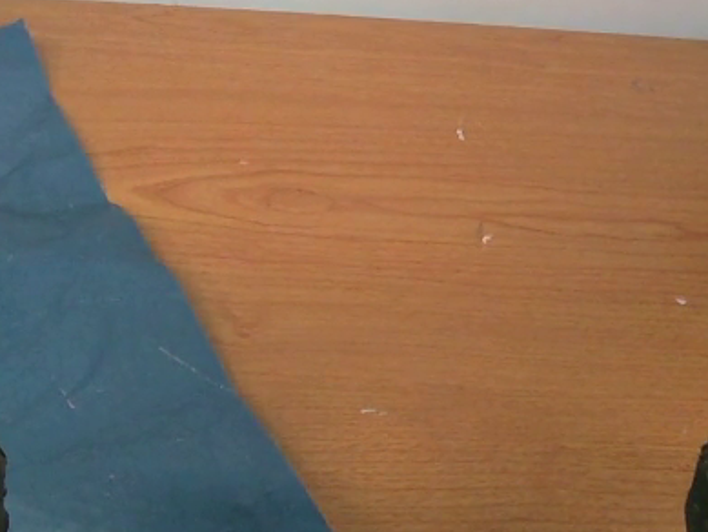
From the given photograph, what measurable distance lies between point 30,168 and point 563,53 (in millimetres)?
303

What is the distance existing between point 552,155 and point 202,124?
0.554ft

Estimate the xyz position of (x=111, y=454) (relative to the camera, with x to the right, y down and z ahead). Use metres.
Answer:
(-0.070, 0.054, 0.209)

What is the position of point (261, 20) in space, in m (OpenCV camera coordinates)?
(-0.057, -0.150, 0.425)

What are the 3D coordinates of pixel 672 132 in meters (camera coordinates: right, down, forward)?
(0.164, -0.069, 0.364)

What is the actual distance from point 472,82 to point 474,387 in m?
0.20

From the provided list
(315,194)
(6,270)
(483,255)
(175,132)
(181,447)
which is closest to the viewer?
(181,447)

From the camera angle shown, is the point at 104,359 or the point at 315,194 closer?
the point at 104,359

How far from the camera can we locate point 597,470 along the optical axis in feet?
0.72

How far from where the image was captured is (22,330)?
0.24m

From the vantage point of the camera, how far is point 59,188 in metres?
0.29

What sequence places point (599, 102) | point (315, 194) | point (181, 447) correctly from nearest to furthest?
point (181, 447), point (315, 194), point (599, 102)

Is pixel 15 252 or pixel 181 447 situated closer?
pixel 181 447

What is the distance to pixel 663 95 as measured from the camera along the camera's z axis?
390mm

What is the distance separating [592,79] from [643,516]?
0.26 meters

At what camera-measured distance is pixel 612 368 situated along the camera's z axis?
248mm

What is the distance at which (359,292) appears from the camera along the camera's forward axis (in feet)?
0.87

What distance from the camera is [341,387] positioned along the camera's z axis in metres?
0.23

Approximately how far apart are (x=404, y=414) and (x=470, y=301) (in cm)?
5.7

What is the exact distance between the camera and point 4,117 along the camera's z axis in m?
0.33

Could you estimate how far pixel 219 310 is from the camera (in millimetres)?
255

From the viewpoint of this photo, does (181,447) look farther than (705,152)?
No

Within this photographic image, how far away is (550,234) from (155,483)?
0.18 meters
